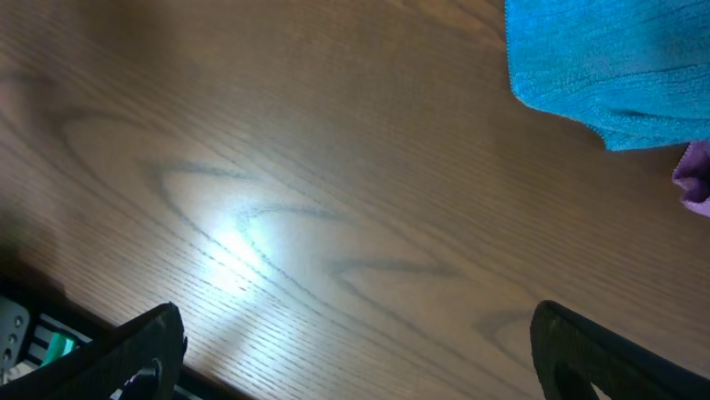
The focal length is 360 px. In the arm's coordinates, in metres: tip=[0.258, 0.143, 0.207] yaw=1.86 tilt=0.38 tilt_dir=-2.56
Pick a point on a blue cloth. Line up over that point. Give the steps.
Blue cloth: pixel (610, 56)
Spot straight below the gripper: (382, 223)
Error right in the image: about 0.159 m
Error up in the image: about 0.124 m
Image right, in the arm's axes = (cos(yaw), sin(yaw)) = (cos(1.86), sin(1.86)) = (-0.285, 0.958)
Image up, in the arm's axes = (-sin(yaw), cos(yaw)) = (-0.958, -0.285)
Move = error right * image right + error up * image up = 0.159 * (-0.285, 0.958) + 0.124 * (-0.958, -0.285) = (-0.164, 0.117) m
Target = tip + move = (0.258, 0.143) + (-0.164, 0.117) = (0.094, 0.260) m
Distance to move = sqrt((-0.164)^2 + 0.117^2) = 0.201 m
Lined up before moving (within 0.02 m)? 0.201 >= 0.02, so no
